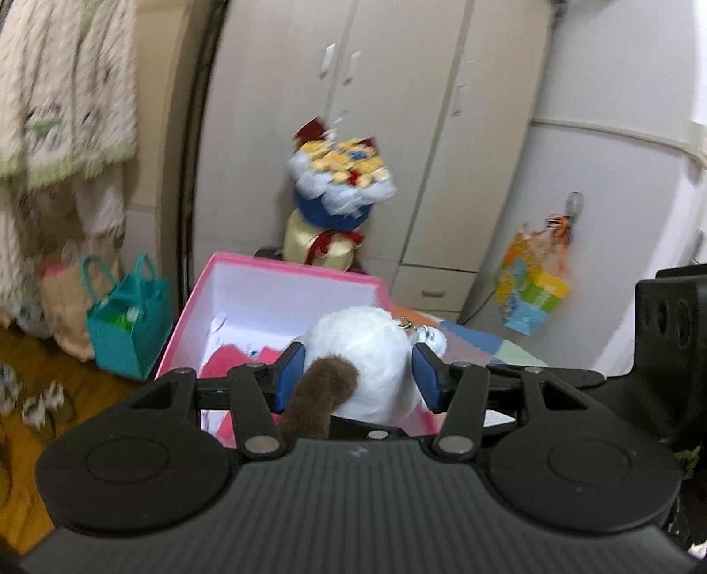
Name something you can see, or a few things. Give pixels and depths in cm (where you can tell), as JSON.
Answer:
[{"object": "open pink box", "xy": [230, 283], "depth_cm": 37.3}, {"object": "flower bouquet", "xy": [340, 186], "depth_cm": 69.8}, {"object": "round white plush toy", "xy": [360, 353], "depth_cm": 13.8}, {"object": "teal bag", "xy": [128, 327]}]

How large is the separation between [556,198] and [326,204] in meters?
0.716

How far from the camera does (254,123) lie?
2.730 feet

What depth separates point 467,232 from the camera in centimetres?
114.3

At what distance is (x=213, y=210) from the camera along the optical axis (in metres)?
0.922

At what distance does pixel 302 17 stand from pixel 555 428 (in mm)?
1004

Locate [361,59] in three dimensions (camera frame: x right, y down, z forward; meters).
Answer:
(0.013, -0.607, 0.799)

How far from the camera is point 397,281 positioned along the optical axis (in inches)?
46.59

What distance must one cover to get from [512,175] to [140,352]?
4.397 ft

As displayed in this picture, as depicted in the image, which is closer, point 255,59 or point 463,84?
point 255,59

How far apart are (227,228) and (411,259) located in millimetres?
625

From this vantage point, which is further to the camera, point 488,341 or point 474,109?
point 474,109

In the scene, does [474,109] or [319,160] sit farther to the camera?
[474,109]

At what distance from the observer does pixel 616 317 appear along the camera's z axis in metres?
0.606

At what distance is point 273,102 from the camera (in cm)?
81.5

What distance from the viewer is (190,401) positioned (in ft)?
0.246

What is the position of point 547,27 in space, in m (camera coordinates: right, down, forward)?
(0.700, -0.901, 0.798)

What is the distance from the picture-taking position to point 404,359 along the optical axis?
5.78 inches
